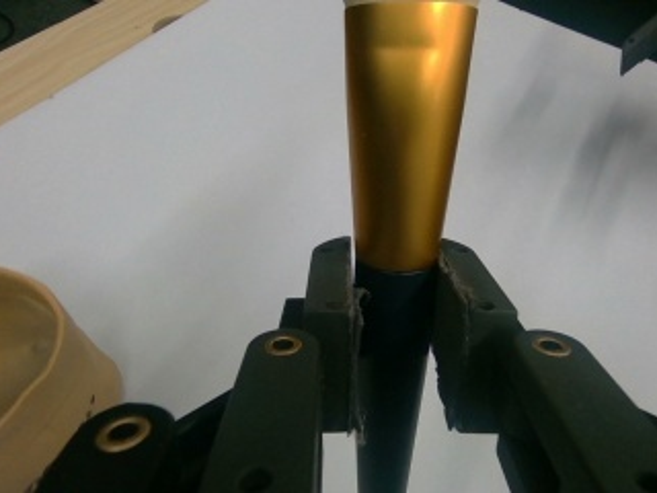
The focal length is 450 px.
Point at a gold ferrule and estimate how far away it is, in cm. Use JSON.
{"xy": [407, 35], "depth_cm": 7.2}
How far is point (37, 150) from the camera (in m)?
0.291
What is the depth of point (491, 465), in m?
0.225
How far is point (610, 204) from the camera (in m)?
0.345
